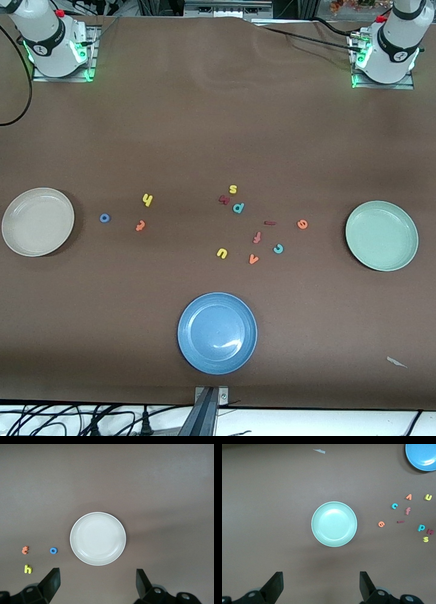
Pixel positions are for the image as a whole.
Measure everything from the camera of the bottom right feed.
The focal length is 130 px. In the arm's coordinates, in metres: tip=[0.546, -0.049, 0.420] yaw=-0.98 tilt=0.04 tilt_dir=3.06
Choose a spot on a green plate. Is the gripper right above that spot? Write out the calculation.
Green plate: at (334, 524)
Spot straight below the gripper: (330, 528)
Offset right in the image ~ 0.019 m
Offset up in the image ~ 0.017 m
Image right, in the arm's axes = (cos(yaw), sin(yaw)) = (cos(-0.98), sin(-0.98)) = (0.557, -0.830)
Image up, in the arm's axes = (-sin(yaw), cos(yaw)) = (0.830, 0.557)
Move = offset right * image right + offset up * image up = 0.019 * (0.557, -0.830) + 0.017 * (0.830, 0.557) = (0.025, -0.006) m
New position = tip + move = (0.546, -0.049) + (0.025, -0.006) = (0.571, -0.055) m
Distance to move = sqrt(0.025**2 + (-0.006)**2) = 0.026 m
Lined up (within 0.02 m)? 0.026 >= 0.02, so no
